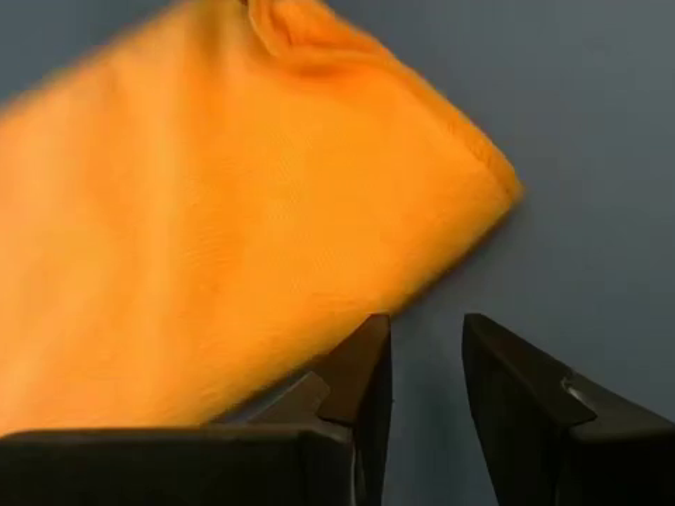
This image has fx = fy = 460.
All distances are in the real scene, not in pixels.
distance from the spot at pixel [613, 63] to the spot at pixel [409, 363] is roughly 11.7 cm
Measured from the camera, the spot at pixel [613, 63] is 13.9 cm away.
From the lens, the spot at pixel [93, 329] is about 14.7 cm away.
In this photo, of the spot at pixel [200, 395] and the spot at pixel [27, 307], the more distant one is the spot at pixel [27, 307].
The distance between the lens and the spot at pixel [409, 363] is 12.4 cm.
A string stretched from the spot at pixel [598, 158] to the spot at pixel [560, 253] would measure 3.3 cm.
